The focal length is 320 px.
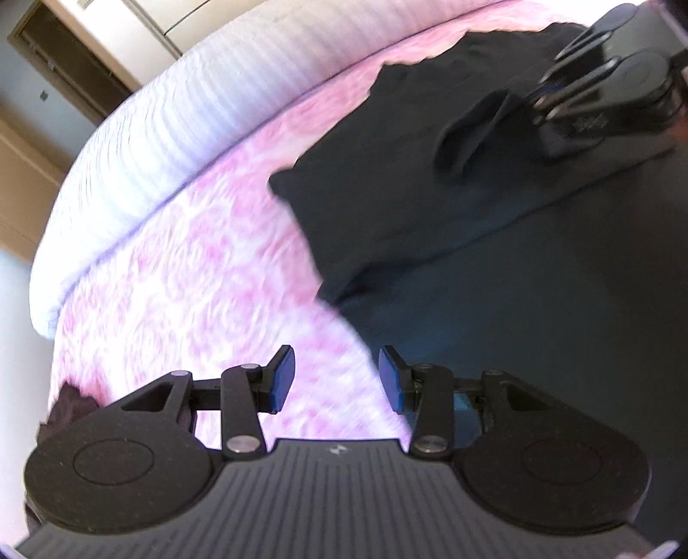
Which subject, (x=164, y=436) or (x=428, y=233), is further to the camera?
(x=428, y=233)

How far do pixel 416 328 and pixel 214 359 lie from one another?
0.589 feet

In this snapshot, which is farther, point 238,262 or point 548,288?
point 238,262

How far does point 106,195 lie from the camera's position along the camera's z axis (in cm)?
39.3

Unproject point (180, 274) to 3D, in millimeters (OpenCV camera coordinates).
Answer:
(-187, -10, 341)

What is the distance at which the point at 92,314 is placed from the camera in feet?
1.34

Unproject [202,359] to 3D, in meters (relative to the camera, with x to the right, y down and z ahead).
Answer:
(-0.130, 0.071, 0.274)

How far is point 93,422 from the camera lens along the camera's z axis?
0.06m

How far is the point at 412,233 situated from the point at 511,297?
8.4cm

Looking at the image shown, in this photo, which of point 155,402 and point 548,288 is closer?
point 155,402

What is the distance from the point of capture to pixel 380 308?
0.22 metres

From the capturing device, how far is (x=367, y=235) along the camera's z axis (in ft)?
0.79

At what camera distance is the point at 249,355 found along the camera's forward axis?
253 mm

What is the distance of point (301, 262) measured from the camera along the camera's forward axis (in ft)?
0.89

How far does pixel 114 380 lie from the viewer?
12.64 inches

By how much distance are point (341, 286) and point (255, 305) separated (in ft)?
0.29

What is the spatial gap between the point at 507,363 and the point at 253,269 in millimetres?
228

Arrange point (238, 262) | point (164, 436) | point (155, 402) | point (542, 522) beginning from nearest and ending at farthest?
point (542, 522) → point (164, 436) → point (155, 402) → point (238, 262)

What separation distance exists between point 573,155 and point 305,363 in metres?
0.27

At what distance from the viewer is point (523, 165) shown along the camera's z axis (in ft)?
0.68

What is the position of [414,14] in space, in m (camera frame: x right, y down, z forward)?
(0.111, -0.406, 0.348)

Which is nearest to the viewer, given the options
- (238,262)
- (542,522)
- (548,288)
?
(542,522)

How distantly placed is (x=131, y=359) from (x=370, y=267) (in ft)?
1.02
